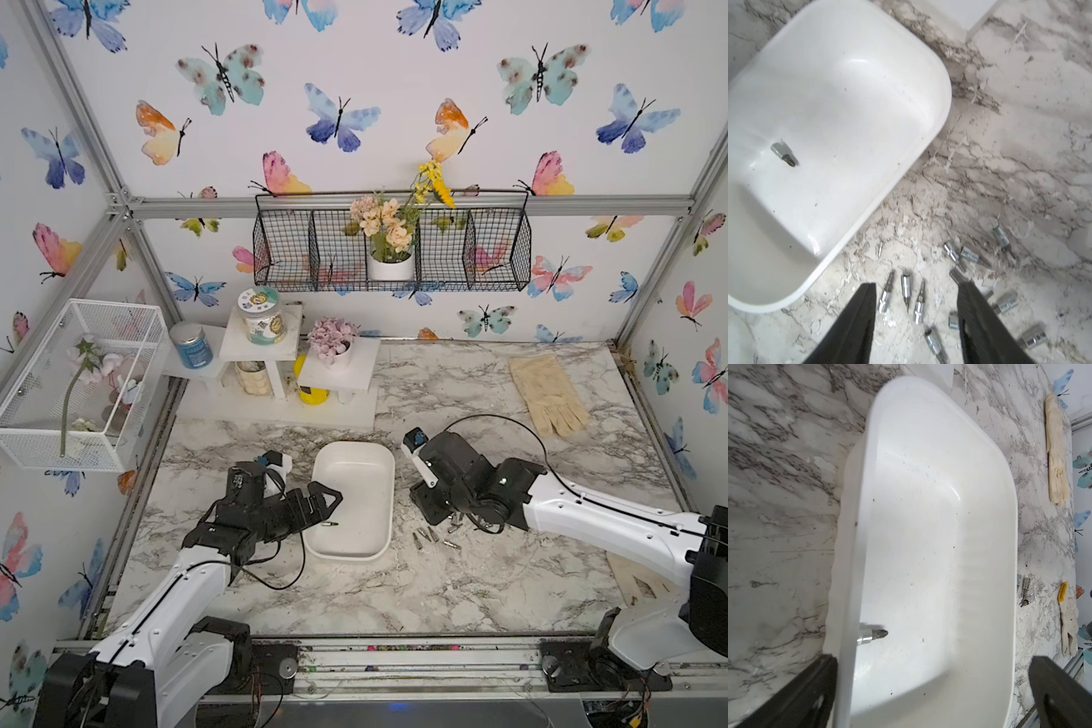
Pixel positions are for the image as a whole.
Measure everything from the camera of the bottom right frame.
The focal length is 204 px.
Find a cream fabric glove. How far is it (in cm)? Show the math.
Pixel: (1055, 458)
Edges: (1054, 393), (1060, 506)
Size in pixels = sqrt((1060 - 1054)^2 + (506 - 393)^2) = 113 px
Real size ≈ 26.7 cm
Distance = focal length * real size / size in pixels = 204 * 26.7 / 113 = 48.2 cm
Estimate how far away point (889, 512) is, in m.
0.176
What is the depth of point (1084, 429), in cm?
69.9
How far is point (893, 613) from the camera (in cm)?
17.6
